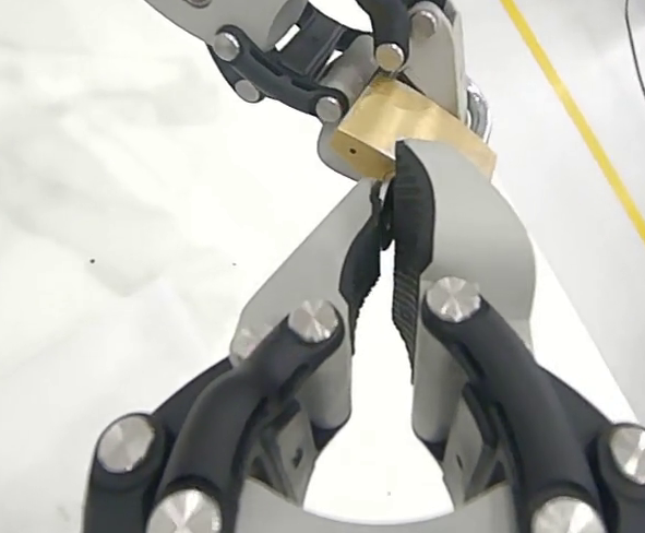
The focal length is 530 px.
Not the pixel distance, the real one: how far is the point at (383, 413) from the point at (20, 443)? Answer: 215 mm
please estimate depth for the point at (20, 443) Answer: 266 mm
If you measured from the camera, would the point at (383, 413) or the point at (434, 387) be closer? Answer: The point at (434, 387)
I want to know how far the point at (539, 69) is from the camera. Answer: 1945 mm
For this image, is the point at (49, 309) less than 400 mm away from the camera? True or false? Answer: True
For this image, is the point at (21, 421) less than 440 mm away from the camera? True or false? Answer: True
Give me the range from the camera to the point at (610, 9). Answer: 2446 mm
